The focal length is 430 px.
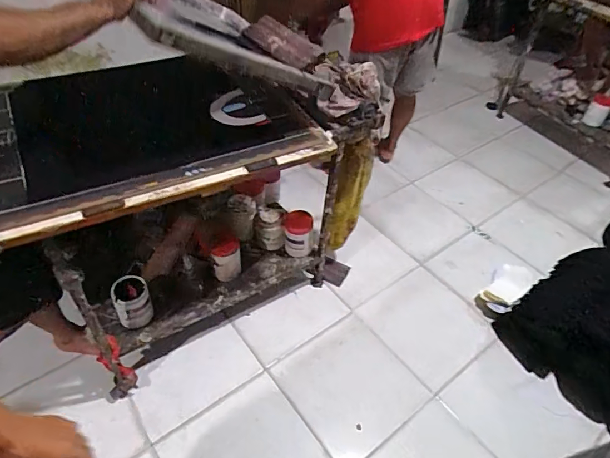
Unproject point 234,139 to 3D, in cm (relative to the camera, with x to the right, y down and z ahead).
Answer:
(-20.5, -25.9, 124.0)

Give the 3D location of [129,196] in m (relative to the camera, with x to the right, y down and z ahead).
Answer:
(-0.385, -0.071, 0.935)

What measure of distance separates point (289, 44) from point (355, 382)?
1.07 metres

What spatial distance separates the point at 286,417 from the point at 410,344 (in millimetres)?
522

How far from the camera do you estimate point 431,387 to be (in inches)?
58.25

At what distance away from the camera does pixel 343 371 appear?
148.1 cm

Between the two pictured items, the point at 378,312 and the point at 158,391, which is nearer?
the point at 158,391

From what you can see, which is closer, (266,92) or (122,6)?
(122,6)

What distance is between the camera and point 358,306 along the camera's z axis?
168.5cm

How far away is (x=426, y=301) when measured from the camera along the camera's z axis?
5.673 ft

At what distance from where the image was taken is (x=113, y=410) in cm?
133.6

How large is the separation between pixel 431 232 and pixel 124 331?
4.531 feet

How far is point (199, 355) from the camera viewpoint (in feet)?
4.89

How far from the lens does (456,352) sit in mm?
1567

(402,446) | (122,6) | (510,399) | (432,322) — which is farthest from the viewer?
(432,322)

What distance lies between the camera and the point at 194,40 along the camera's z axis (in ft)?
2.82

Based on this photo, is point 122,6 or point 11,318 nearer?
point 122,6

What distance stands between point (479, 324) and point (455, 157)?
1.17 metres

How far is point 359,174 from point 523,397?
922mm

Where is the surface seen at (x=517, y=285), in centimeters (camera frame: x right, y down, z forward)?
(85.5, 22.5, 176.0)

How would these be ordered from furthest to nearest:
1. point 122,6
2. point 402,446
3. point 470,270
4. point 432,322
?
1. point 470,270
2. point 432,322
3. point 402,446
4. point 122,6

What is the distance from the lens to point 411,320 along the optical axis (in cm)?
165.9

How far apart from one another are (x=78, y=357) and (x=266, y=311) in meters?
0.66
